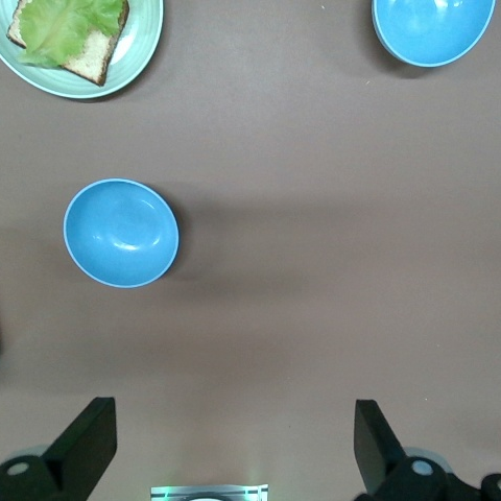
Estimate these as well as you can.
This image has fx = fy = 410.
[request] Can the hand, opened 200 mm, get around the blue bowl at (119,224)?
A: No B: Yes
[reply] B
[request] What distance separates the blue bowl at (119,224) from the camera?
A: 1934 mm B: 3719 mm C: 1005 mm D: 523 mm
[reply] D
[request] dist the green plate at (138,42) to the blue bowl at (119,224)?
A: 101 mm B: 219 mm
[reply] B
